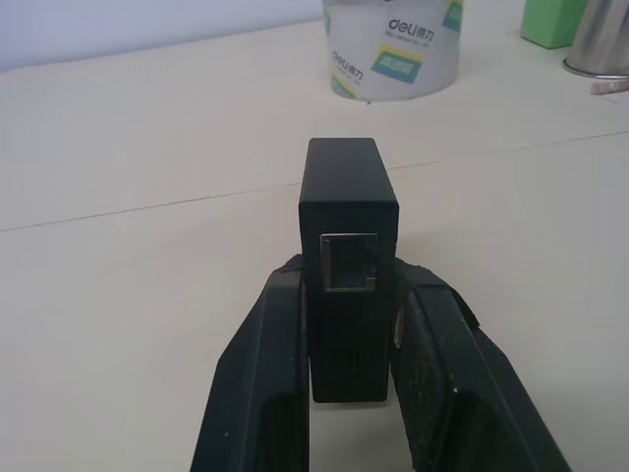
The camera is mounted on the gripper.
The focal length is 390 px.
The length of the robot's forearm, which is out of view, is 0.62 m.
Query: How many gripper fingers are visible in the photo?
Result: Two gripper fingers are visible.
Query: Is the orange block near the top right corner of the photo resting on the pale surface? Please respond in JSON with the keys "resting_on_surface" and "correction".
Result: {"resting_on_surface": true, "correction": "The block is green, not orange."}
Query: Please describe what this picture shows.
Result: A dark gripper holds a small black rectangular object with a square recess above a pale surface, with a roll bearing the word "deli" and a few other items in the background.
Query: Can you tell how far the small black box at column 345, row 250 is from the camera? Answer in inches. No need to be exact. Number only.
Result: 3
Query: Give me the range from the camera to the spot at column 454, row 303. Answer in inches. No need to be exact. Number only.
Result: 3
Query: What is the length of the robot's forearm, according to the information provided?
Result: The robot's forearm is 0.62 m long.
